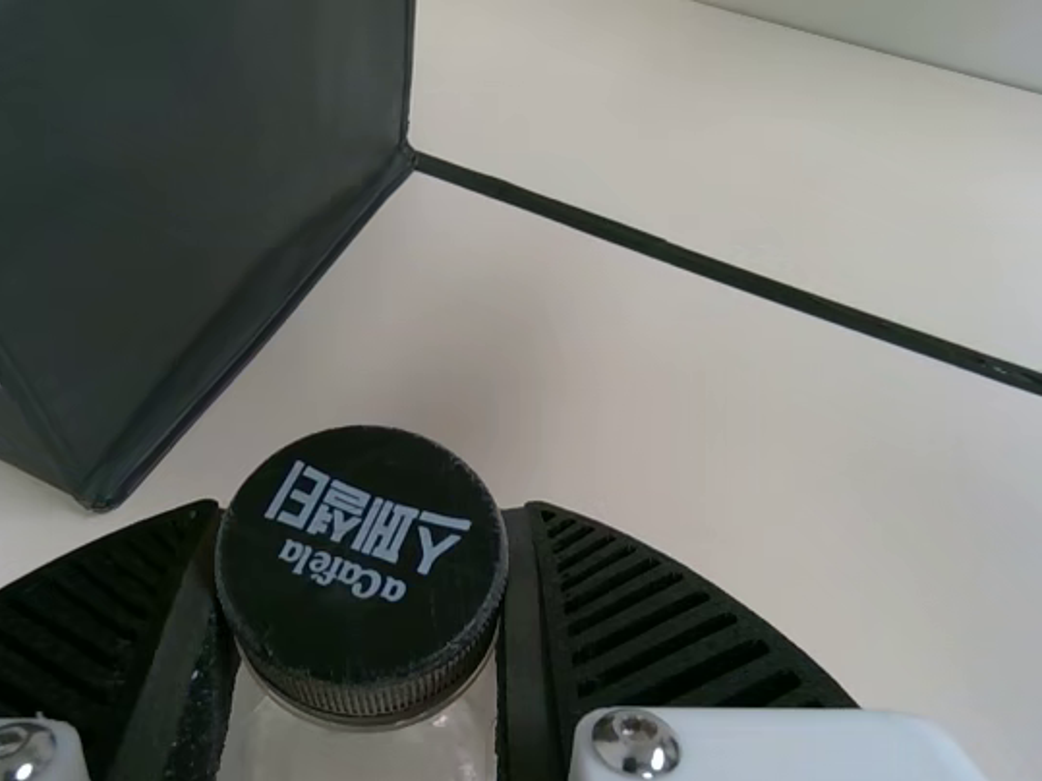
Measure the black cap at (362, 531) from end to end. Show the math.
Real size: about 4.2 cm
Edge pixels: (362, 428), (362, 723)
Apparent size = 723 - 428 = 295 px
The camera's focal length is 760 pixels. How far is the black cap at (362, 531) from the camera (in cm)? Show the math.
Distance = focal length * real size / apparent size = 760 * 4.2 / 295 = 10.8 cm
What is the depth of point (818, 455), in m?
0.359
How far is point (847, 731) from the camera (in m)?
0.069
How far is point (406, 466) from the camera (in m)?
0.111
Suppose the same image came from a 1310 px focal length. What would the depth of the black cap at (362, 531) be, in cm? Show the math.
Distance = focal length * real size / apparent size = 1310 * 4.2 / 295 = 18.7 cm
